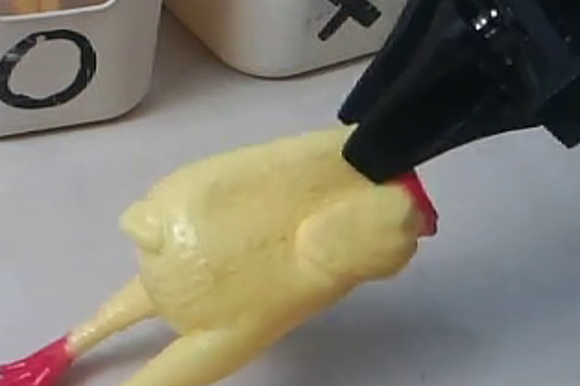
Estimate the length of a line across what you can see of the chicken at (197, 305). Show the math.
True size ≈ 8.1 cm
Edges: (135, 203), (236, 369)
Size in pixels = √((236 − 135)² + (369 − 203)²) = 194 px
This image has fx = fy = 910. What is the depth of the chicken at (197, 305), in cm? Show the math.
Depth = focal length × true size / size in pixels = 910 × 8.1 / 194 = 38.0 cm
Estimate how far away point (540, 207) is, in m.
0.59
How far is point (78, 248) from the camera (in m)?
0.53
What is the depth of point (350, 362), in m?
0.48
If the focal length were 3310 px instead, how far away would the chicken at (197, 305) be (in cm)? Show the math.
Depth = focal length × true size / size in pixels = 3310 × 8.1 / 194 = 138.2 cm
